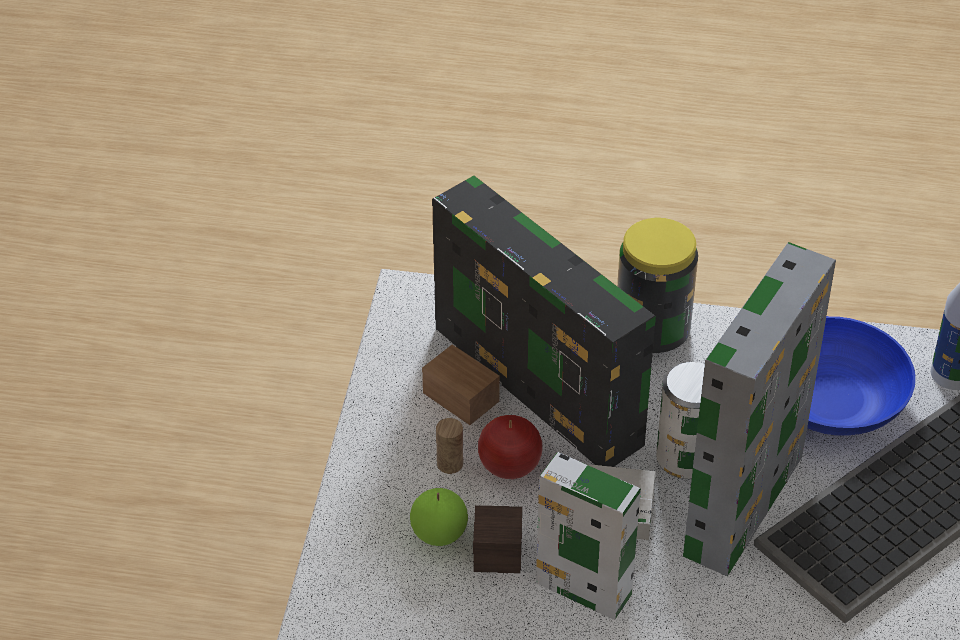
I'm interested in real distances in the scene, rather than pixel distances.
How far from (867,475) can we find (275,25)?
2.07 m

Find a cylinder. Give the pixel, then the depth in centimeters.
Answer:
[449,445], 212.0 centimeters

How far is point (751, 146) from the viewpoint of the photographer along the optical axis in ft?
11.90

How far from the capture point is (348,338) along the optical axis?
10.783 ft

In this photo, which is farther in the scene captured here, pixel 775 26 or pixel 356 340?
pixel 775 26

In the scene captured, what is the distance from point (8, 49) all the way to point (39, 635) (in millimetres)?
1399

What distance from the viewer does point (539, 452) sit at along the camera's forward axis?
6.964 feet

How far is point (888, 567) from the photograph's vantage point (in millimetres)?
2041

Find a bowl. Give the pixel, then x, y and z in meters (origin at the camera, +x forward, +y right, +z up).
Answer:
(859,379), at (2.243, 0.428, -0.067)

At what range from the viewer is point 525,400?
2.22 metres

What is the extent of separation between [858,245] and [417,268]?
2.504 feet

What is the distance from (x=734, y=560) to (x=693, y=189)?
1569 millimetres

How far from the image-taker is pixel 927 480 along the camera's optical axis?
83.59 inches

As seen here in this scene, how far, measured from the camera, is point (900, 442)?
216.5 cm

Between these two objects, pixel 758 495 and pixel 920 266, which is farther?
pixel 920 266

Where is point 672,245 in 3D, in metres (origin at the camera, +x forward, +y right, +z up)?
(2.202, 0.213, 0.082)

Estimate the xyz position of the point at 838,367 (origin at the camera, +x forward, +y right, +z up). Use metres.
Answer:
(2.256, 0.406, -0.054)

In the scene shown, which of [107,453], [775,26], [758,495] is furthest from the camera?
[775,26]

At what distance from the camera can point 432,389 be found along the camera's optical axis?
7.273ft
